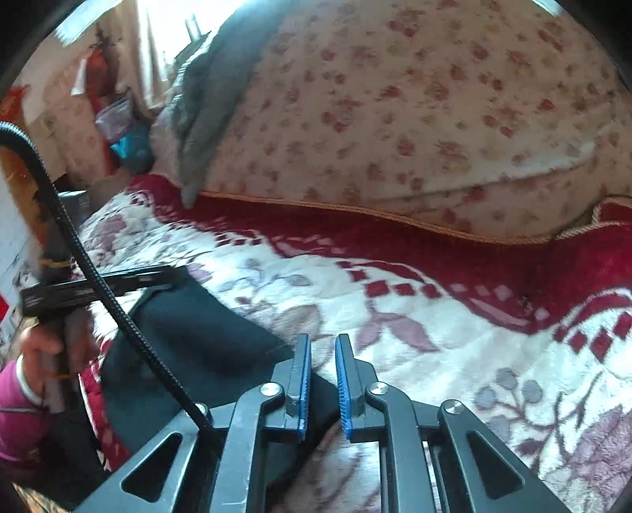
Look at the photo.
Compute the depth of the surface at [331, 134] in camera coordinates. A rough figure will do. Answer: Roughly 0.35 metres
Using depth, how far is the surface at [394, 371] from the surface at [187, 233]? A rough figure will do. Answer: Roughly 0.47 metres
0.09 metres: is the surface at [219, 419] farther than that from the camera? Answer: No
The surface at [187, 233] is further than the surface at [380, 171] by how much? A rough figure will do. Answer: Roughly 0.14 metres
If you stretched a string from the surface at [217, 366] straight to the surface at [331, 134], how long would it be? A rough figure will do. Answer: Roughly 0.37 metres
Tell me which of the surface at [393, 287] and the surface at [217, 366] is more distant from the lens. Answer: The surface at [393, 287]
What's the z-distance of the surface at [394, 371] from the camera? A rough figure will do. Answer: Roughly 0.18 metres
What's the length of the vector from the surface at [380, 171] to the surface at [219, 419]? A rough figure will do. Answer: Roughly 0.35 metres
